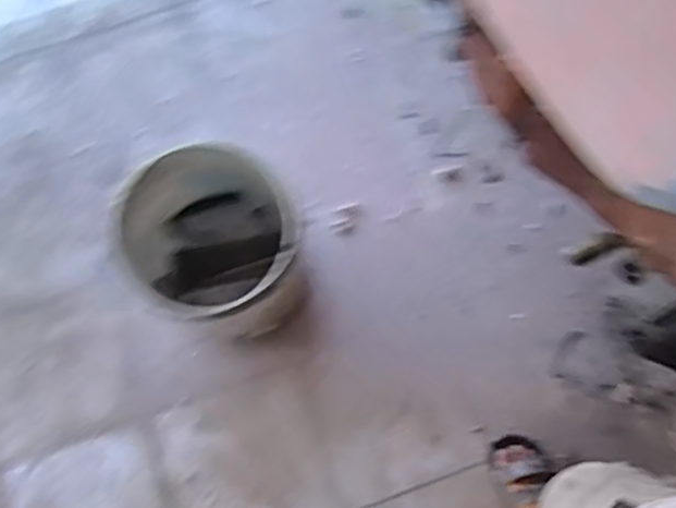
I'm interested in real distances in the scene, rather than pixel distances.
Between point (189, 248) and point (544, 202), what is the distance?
69.6 cm

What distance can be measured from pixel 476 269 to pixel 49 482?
2.957 feet

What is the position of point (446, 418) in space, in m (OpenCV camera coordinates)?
(0.204, 0.307, 1.399)

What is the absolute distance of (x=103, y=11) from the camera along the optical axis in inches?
69.96

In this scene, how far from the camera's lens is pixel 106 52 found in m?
1.709

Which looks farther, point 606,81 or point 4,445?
point 4,445

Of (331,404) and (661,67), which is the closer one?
(661,67)

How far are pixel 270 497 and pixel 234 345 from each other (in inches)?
11.45

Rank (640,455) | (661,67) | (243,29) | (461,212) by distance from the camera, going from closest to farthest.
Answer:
(661,67) < (640,455) < (461,212) < (243,29)

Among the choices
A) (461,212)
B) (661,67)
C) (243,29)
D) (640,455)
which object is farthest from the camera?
(243,29)

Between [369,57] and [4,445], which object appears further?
[369,57]

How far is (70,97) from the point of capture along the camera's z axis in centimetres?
167.7

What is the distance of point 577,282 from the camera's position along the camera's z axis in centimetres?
143.7

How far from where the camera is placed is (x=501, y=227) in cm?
150.1

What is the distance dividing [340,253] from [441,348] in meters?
0.278

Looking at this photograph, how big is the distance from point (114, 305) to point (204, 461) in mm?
363

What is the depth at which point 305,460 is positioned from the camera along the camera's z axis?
4.565ft

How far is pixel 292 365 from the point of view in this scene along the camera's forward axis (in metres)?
1.434

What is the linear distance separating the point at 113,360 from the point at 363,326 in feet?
1.609

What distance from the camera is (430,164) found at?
1.584m

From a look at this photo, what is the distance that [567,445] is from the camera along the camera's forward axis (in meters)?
1.359

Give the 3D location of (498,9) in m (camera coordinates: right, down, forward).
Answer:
(0.158, -0.241, 0.735)

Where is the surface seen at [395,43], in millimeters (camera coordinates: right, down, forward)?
(126, -458, 1631)
